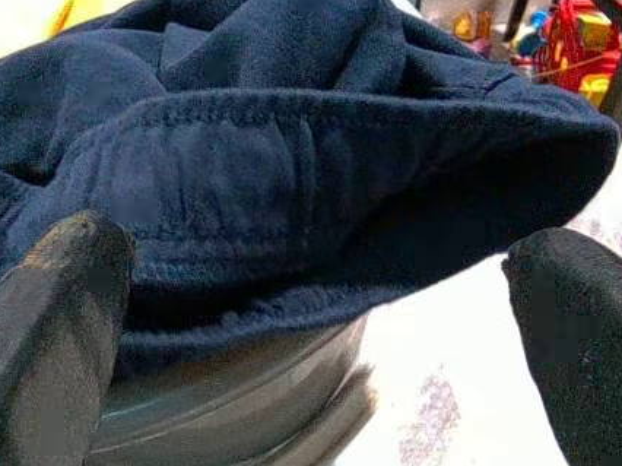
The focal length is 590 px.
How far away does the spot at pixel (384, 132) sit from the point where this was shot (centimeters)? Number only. 14
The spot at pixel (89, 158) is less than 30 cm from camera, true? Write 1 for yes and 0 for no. 1
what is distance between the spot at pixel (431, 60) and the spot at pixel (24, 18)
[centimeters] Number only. 16
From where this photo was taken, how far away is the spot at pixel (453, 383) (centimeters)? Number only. 79
